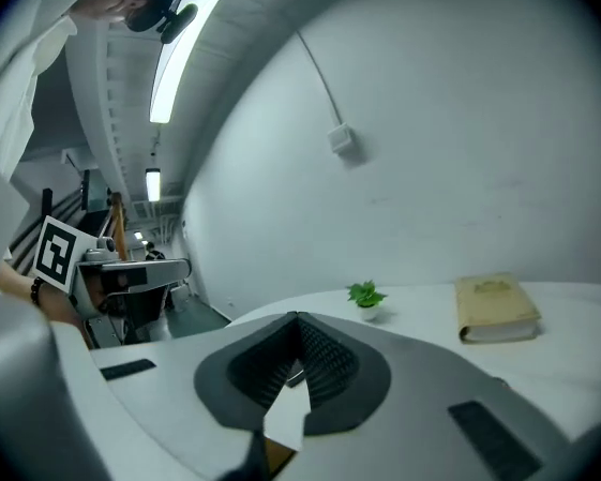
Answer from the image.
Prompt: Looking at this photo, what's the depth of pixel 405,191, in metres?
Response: 0.487

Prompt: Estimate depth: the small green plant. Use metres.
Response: 0.407

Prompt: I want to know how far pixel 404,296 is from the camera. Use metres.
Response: 0.474

